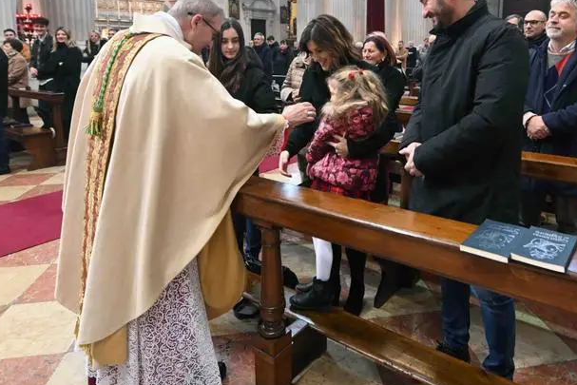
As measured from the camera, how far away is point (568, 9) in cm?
253

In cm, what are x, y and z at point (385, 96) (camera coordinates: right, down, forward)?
(47, -46, 233)

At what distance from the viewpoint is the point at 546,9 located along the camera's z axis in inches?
591

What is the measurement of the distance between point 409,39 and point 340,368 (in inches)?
463

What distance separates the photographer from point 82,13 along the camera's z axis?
32.6 ft

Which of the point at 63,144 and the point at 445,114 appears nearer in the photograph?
the point at 445,114

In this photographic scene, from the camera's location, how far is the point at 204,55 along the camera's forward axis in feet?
20.5

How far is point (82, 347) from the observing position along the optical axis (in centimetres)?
193

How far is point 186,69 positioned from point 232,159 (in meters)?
0.35

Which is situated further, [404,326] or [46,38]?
[46,38]

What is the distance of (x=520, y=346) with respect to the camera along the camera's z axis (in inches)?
95.5

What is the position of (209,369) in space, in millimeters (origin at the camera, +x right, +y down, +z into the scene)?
(-315, 722, 2141)

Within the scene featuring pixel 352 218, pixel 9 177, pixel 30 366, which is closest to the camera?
pixel 352 218

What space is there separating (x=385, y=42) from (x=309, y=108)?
5.11ft

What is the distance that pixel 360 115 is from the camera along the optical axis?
7.39ft

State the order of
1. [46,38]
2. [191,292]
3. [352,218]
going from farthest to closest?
[46,38]
[191,292]
[352,218]

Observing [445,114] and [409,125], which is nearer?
[445,114]

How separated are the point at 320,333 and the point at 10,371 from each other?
1428mm

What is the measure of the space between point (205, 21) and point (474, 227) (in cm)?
134

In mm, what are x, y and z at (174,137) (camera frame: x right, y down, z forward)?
(-391, -195, 1765)

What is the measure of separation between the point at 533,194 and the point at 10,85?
706 centimetres

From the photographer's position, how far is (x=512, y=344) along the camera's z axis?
1.93 meters

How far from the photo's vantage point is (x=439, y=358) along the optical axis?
194 cm
